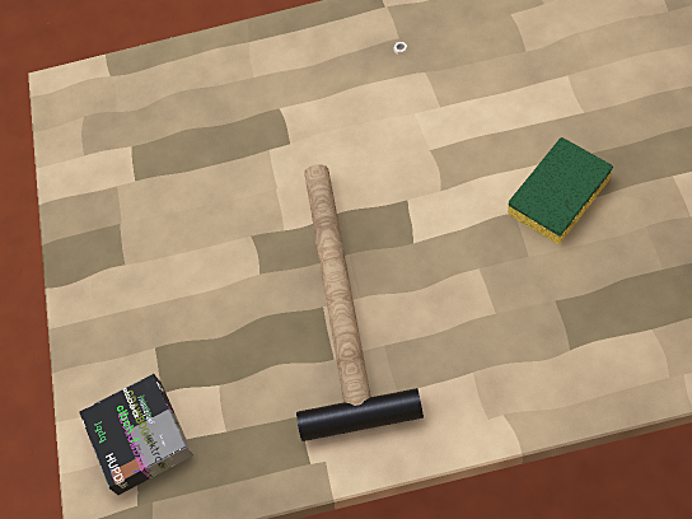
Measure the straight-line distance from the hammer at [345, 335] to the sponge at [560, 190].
25.0 cm.

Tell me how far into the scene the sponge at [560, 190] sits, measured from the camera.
96.2 cm.

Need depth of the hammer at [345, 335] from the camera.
91.9 cm.

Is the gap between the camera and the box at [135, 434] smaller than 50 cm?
No.

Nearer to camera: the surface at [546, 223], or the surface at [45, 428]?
The surface at [546, 223].

